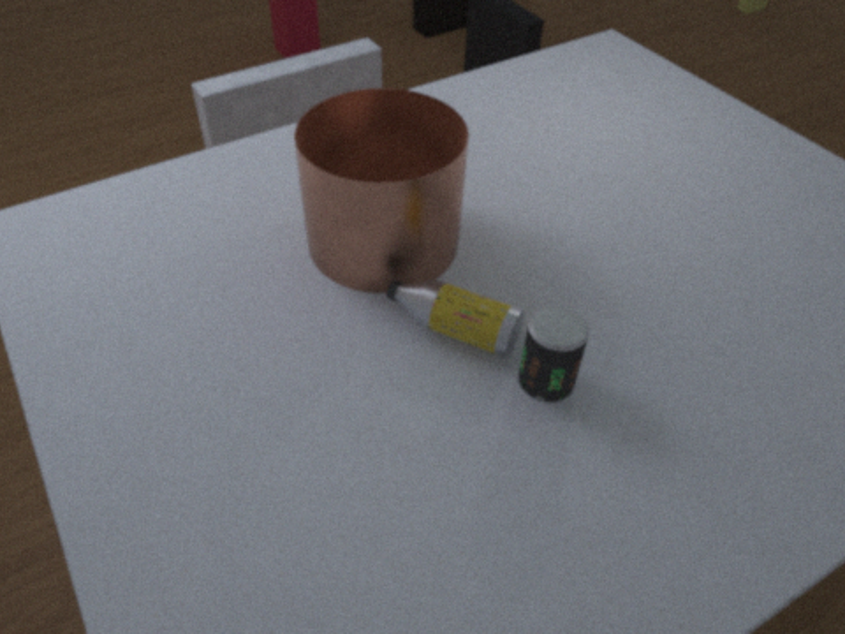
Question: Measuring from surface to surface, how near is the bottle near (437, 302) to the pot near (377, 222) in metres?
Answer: Approximately 0.013 m.

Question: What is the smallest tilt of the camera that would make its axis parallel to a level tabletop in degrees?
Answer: Approximately 46 degrees.

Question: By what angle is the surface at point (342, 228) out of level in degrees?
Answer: Approximately 89 degrees.

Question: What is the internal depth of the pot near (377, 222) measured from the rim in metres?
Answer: Approximately 0.199 m.

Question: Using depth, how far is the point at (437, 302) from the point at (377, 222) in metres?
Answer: Approximately 0.135 m.

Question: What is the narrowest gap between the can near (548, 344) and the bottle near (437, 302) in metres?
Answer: Approximately 0.023 m.

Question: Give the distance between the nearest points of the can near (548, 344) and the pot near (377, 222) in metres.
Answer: Approximately 0.204 m.

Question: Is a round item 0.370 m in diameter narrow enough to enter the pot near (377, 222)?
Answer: No.

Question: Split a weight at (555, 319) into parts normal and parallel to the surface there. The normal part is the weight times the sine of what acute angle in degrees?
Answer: Approximately 90 degrees.

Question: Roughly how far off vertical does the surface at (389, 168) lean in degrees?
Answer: Approximately 1 degree.

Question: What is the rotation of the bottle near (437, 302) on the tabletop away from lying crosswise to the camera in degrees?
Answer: Approximately 26 degrees.

